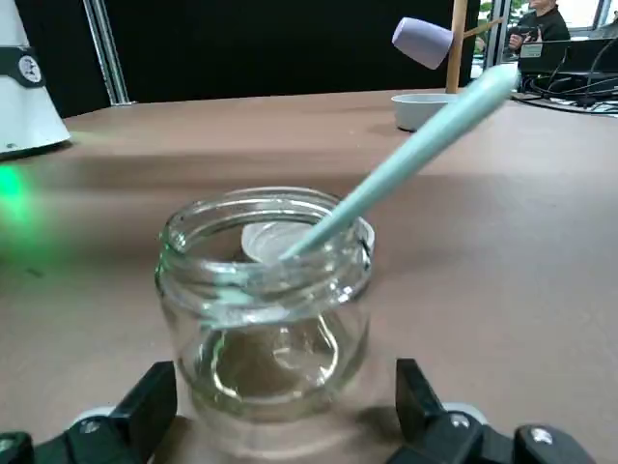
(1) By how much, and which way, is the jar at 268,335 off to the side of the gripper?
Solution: Left 0.8 centimeters
